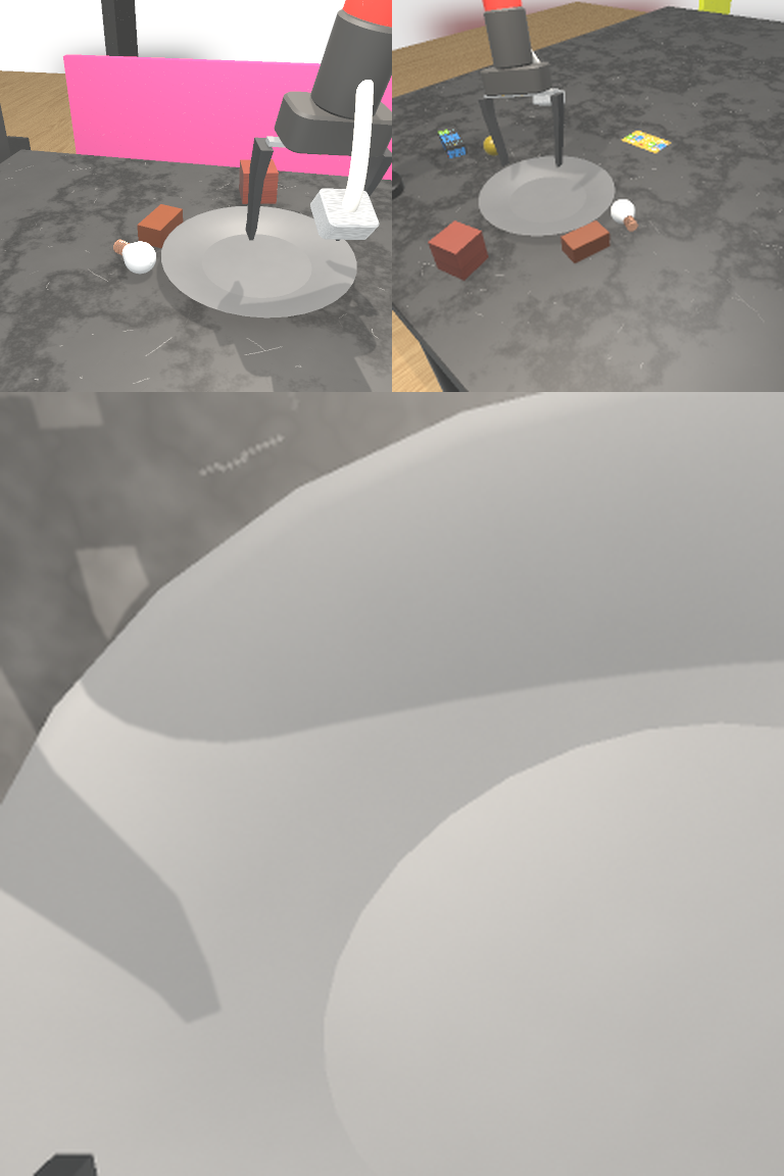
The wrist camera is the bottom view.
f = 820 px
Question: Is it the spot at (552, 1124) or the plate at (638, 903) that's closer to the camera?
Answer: the plate at (638, 903)

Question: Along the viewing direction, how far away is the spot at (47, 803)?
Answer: It's roughly 11.4 centimetres from the lens.

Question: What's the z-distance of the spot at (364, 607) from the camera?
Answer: It's roughly 10.3 centimetres from the lens.

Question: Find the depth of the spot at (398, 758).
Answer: It's 11.9 centimetres away.

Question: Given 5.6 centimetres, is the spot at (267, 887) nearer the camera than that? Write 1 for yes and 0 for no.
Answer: 0

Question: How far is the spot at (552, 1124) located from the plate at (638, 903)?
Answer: The distance is about 5.3 centimetres.

